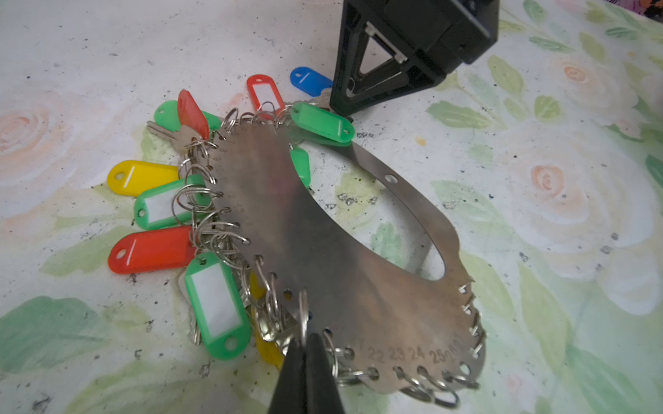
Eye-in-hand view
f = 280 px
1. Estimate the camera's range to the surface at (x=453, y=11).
5.0 in.
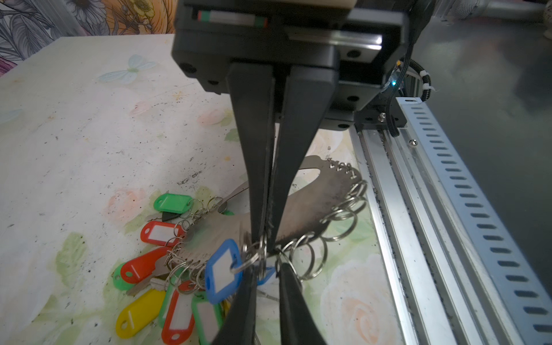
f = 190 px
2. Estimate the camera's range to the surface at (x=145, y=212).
8.7 in.
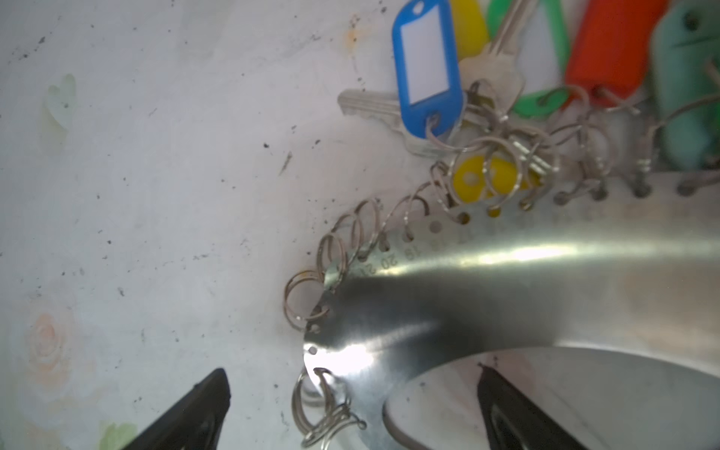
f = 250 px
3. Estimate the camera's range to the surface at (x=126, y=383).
6.2 in.
